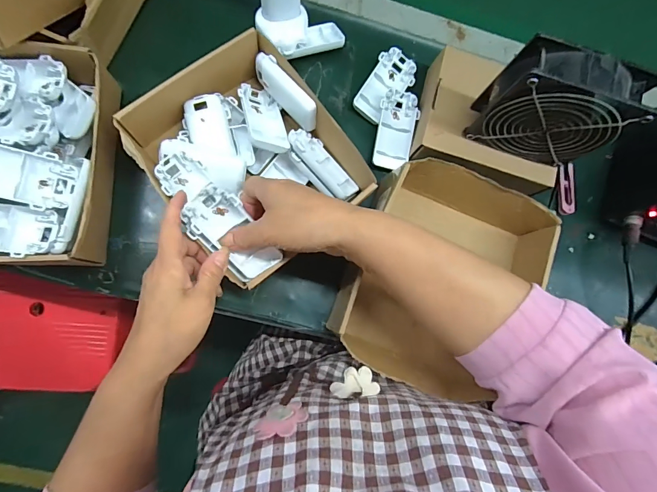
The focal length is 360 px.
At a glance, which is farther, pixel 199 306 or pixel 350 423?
pixel 199 306

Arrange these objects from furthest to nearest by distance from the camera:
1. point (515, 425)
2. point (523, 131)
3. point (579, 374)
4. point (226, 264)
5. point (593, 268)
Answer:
point (593, 268) → point (523, 131) → point (226, 264) → point (515, 425) → point (579, 374)

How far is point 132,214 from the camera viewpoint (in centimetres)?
41.8

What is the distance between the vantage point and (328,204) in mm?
288

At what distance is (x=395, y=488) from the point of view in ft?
0.72

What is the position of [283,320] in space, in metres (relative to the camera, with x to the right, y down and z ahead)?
(-0.052, 0.084, 0.411)

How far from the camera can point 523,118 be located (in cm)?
35.6

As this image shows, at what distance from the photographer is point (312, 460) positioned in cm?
23.4

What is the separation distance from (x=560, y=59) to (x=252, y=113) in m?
0.29

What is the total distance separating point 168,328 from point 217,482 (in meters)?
0.12

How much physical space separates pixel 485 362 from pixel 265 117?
327mm

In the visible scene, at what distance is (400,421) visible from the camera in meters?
0.27

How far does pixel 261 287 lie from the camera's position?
415mm

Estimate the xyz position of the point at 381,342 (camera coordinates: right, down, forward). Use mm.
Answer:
(58, 108, 406)

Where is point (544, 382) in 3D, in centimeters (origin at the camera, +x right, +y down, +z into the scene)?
(15.0, 9.5, 25.5)

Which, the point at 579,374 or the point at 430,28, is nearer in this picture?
the point at 579,374

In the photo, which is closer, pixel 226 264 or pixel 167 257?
pixel 167 257

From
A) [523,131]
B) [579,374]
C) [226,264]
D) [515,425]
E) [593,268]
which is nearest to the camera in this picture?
[579,374]

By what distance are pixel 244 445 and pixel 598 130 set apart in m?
0.41

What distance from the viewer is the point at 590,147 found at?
1.213 ft

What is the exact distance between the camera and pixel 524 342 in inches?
10.19

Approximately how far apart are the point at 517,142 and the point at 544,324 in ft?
0.74

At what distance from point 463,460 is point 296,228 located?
0.641 feet
